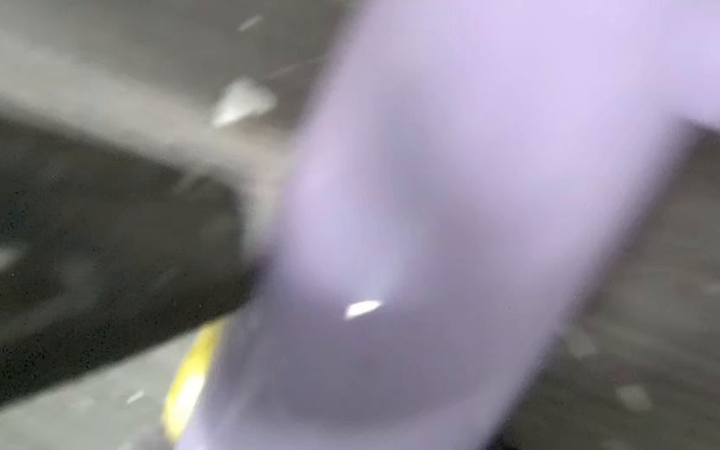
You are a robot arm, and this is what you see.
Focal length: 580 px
### distance camera the surface at 284,17
[centimeters]
roughly 9.7 centimetres

### i need the depth for the surface at 139,429
[centimeters]
roughly 14.1 centimetres

### Please compare the surface at 458,440 and the surface at 178,20 and say which is nearer to the camera.
the surface at 458,440

### Estimate depth: the surface at 197,32. [centimeters]
roughly 10.6 centimetres

### What distance is the surface at 579,409 from the camera at? [centimeters]
roughly 8.9 centimetres

### i need the depth for the surface at 48,67
[centimeters]
roughly 12.6 centimetres

### Estimate how far the surface at 579,409 lies from the surface at 139,429 in the physical scene. [centimeters]
roughly 9.4 centimetres

### If you measured straight from the surface at 284,17 to the surface at 197,32 with a ruler, what would you get? [centimeters]
roughly 1.8 centimetres

